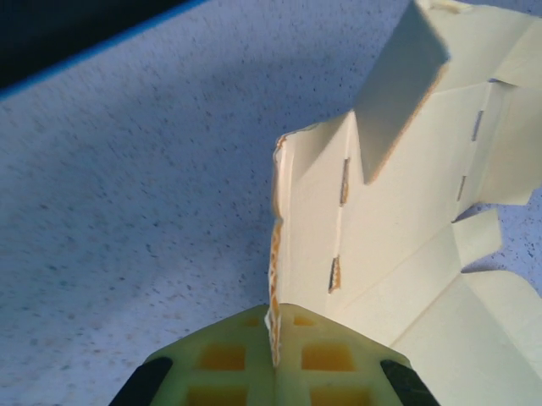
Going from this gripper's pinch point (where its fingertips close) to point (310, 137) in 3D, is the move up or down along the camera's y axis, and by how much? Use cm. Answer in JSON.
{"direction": "up", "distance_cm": 5.4}

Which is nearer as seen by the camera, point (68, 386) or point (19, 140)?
point (68, 386)

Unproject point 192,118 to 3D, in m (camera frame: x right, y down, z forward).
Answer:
(-0.066, -0.071, 0.279)

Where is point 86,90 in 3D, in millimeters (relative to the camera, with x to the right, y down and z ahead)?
(-157, -96, 278)

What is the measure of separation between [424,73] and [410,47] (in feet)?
0.04

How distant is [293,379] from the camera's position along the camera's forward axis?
58 mm

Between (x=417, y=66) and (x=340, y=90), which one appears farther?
(x=340, y=90)

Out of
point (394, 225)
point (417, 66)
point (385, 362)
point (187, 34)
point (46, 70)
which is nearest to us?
point (385, 362)

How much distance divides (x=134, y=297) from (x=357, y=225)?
0.520 feet

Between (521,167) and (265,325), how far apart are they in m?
0.26

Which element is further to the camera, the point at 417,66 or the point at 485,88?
the point at 485,88

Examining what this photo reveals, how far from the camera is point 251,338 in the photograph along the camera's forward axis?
2.81 inches

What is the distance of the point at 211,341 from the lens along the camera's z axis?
0.07 m

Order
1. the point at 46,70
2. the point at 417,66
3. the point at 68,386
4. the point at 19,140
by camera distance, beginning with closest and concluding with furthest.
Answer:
the point at 417,66 → the point at 68,386 → the point at 19,140 → the point at 46,70

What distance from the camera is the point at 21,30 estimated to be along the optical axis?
0.852 ft

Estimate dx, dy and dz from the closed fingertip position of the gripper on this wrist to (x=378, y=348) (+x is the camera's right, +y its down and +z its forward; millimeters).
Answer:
(21, -4, -25)

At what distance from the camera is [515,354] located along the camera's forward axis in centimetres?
23.0

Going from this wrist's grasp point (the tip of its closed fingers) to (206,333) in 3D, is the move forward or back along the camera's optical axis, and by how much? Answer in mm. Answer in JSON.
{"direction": "back", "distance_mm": 19}

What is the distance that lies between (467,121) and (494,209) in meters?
0.11

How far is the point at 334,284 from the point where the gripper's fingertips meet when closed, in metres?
0.06

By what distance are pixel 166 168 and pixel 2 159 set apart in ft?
0.40

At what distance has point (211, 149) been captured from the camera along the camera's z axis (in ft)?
0.89

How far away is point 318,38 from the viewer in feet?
1.10

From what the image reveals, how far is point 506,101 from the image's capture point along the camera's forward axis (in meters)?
0.21

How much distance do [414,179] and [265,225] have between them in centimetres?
11.5

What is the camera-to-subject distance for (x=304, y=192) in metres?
0.10

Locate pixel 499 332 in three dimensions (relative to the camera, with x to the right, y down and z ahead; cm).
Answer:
(16.5, 9.4, 23.5)
